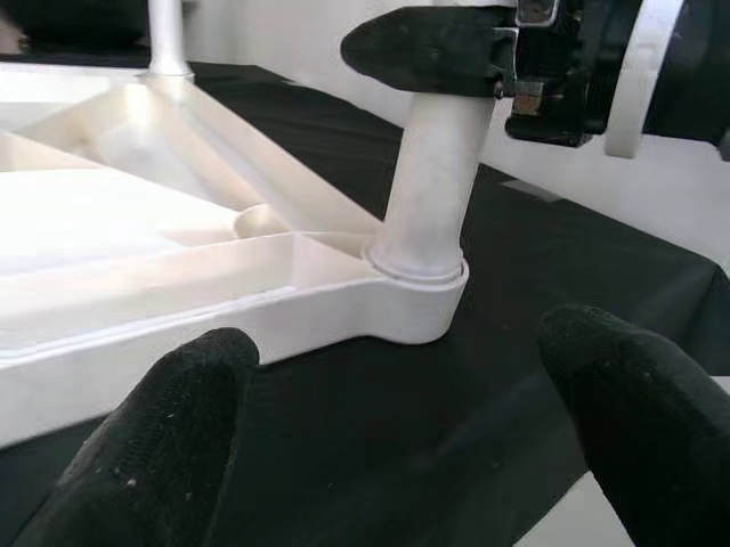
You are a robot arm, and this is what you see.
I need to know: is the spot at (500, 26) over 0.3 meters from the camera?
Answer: nope
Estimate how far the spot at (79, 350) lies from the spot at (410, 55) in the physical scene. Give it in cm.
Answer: The estimated distance from the spot at (79, 350) to the spot at (410, 55) is 15.8 centimeters.
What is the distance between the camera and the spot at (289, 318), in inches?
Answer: The spot at (289, 318) appears at a camera distance of 8.0 inches.
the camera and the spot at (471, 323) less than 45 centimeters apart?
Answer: yep
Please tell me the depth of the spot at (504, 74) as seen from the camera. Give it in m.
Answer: The depth of the spot at (504, 74) is 0.168 meters.
